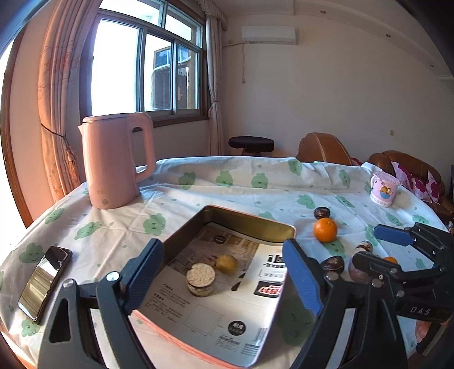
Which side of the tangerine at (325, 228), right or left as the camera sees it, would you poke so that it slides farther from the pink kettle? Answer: Left.
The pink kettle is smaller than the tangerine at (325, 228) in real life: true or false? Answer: False.
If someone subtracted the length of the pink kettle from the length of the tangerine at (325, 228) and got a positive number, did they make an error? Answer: Yes.
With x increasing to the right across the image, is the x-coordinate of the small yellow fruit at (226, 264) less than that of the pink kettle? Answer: No.
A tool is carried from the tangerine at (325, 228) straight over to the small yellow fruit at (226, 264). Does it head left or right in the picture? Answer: Left.
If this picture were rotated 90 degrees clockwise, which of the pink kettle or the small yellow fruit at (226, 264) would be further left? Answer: The small yellow fruit.
